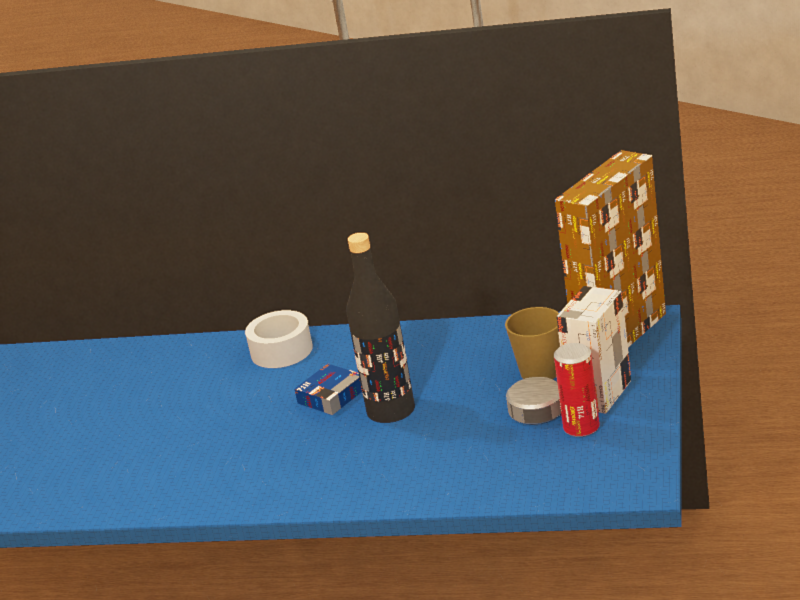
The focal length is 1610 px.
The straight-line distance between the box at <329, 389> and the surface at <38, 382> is 2 feet.
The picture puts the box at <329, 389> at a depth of 8 feet.
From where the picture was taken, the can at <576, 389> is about 8 feet away.
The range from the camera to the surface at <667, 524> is 7 feet.
